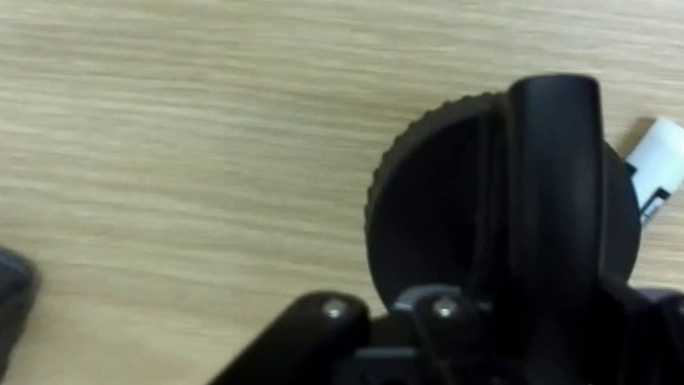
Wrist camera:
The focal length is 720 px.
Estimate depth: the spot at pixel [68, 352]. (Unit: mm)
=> The camera is 263mm from the spot at pixel [68, 352].
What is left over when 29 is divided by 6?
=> The remainder is 5.
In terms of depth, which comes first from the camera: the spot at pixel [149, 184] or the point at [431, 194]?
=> Looks like the point at [431, 194].
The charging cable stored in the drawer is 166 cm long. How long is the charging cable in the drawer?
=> The charging cable is 166 cm long.
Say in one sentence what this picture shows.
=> A black gripper is held over a round black object with a ridged edge, with a white item partly visible beside it.
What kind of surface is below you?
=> It is a light surface with a wood grain.
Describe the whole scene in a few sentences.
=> Your black gripper reaches in from the bottom of the view, in front of a round black object with a ridged rim. A white item with dark markings sticks out to the right of it, and part of a dark object shows at the left edge. Everything is seen against a light wood-grain surface, and the picture is a little blurry.
